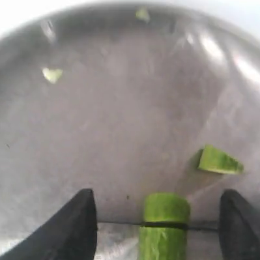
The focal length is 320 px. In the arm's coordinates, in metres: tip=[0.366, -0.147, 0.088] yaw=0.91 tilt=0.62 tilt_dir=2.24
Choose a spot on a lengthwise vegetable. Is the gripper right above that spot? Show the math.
Lengthwise vegetable: at (162, 252)
Where the gripper would land: (137, 209)
Error right in the picture ~ 0.010 m
Error up in the picture ~ -0.019 m
Picture right, in the arm's axes = (cos(yaw), sin(yaw)) = (cos(0.91), sin(0.91)) = (0.614, 0.790)
Picture up, in the arm's axes = (-sin(yaw), cos(yaw)) = (-0.790, 0.614)
Move = error right * picture right + error up * picture up = 0.010 * (0.614, 0.790) + (-0.019) * (-0.790, 0.614) = (0.021, -0.004) m
Goal = tip + move = (0.366, -0.147) + (0.021, -0.004) = (0.387, -0.151) m
Length of the move = sqrt(0.021**2 + (-0.004)**2) = 0.021 m
Lined up (within 0.02 m)? 0.021 >= 0.02, so no
